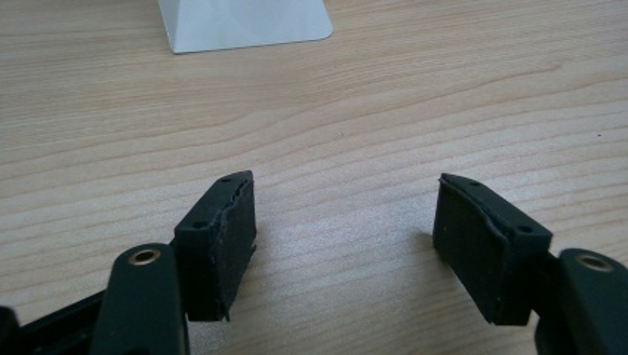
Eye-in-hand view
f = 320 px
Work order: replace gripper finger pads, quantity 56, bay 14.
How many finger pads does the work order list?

56 finger pads

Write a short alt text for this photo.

A pair of black fingers above a pale wood-grain surface, with part of a light grey object at the top edge.

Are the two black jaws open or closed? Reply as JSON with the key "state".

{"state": "open"}

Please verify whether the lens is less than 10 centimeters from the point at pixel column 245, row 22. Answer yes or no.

No

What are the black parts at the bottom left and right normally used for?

Gripping and holding objects

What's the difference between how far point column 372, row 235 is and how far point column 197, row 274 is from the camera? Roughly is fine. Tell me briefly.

Point column 372, row 235 sits 4 centimeters further back.

